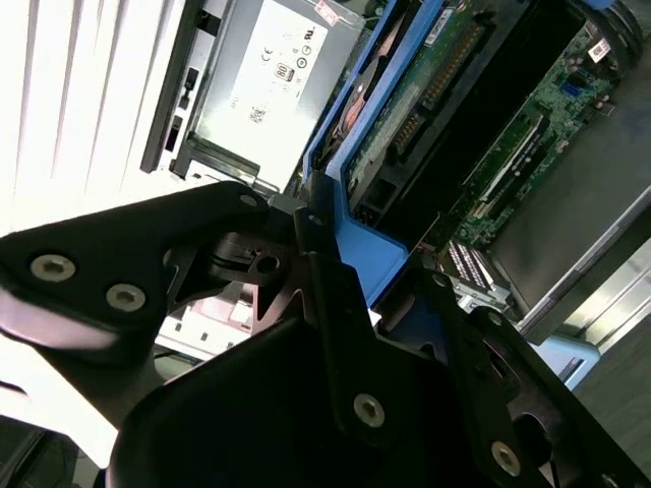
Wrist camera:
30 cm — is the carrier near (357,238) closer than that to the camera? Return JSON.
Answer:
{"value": true}
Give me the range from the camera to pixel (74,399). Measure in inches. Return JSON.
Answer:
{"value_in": 2.5}
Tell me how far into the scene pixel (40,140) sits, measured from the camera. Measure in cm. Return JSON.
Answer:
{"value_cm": 45.5}
